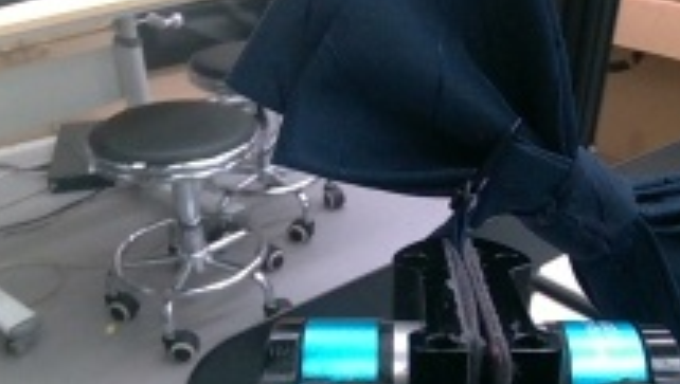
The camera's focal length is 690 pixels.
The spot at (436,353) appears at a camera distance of 0.079 meters.
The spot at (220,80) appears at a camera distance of 1.599 meters.
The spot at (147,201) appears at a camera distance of 2.018 meters.
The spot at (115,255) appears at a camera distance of 1.612 meters.
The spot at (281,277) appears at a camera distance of 1.619 meters.
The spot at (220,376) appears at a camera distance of 0.139 meters.
